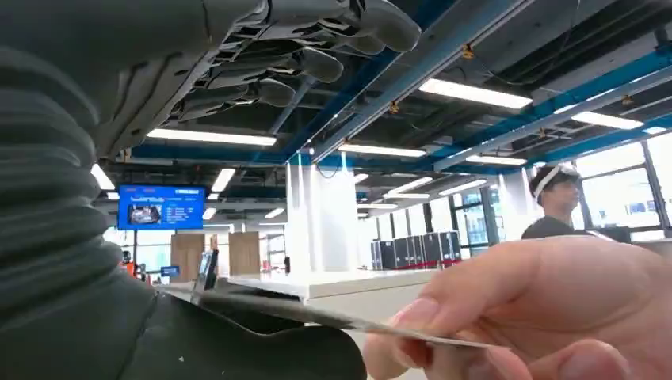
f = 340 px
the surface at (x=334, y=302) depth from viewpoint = 39 centimetres
